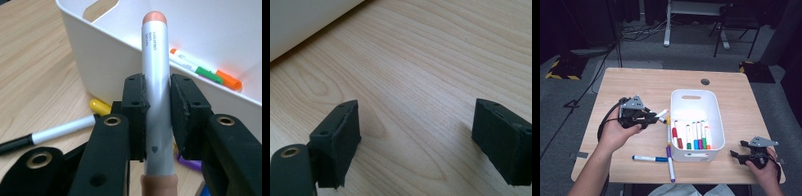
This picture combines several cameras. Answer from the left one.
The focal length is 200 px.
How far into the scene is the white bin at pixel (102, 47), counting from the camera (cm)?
around 19.1 cm
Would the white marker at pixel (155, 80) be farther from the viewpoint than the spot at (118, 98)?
no
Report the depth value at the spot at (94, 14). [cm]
around 43.5 cm
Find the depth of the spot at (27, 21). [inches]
around 16.3 in
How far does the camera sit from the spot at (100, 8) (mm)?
around 446 mm
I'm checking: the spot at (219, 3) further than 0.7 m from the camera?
no
